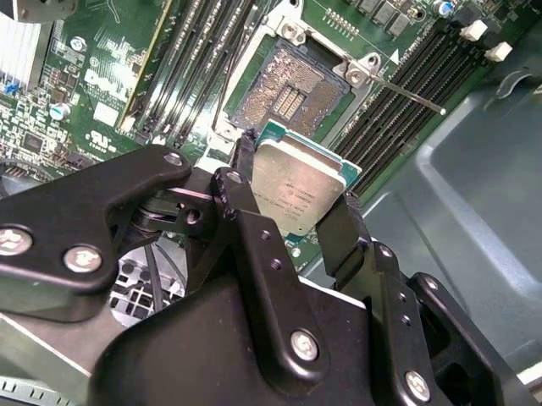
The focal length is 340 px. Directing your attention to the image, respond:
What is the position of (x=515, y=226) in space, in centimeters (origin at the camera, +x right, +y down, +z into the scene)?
(11.0, 1.1, 14.9)

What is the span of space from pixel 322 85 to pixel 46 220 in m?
0.173

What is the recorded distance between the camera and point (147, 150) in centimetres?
10.3

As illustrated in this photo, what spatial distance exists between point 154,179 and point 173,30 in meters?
0.124

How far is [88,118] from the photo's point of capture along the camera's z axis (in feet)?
0.703

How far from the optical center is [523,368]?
11.0cm

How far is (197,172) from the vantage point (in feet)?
0.383

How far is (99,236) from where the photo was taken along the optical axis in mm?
67

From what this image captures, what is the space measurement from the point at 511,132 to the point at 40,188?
207 millimetres

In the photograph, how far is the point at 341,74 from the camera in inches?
7.79

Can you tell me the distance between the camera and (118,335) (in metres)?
0.059

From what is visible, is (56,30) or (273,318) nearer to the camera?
(273,318)

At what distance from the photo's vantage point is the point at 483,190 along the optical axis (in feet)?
0.565

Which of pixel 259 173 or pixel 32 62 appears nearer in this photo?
pixel 259 173

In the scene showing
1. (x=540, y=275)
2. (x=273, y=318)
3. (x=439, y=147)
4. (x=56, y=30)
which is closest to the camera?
(x=273, y=318)

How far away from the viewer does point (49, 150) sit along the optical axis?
0.741ft

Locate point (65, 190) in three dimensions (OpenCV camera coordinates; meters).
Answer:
(-0.045, -0.002, 0.073)

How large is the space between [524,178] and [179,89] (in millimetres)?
189

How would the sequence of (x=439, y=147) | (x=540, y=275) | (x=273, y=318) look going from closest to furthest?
(x=273, y=318) → (x=540, y=275) → (x=439, y=147)

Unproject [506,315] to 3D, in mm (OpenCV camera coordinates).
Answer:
(93, 45, 130)

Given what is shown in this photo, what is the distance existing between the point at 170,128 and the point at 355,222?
13.7 cm

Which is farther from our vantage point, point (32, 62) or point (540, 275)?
point (32, 62)

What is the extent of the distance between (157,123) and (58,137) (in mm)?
71
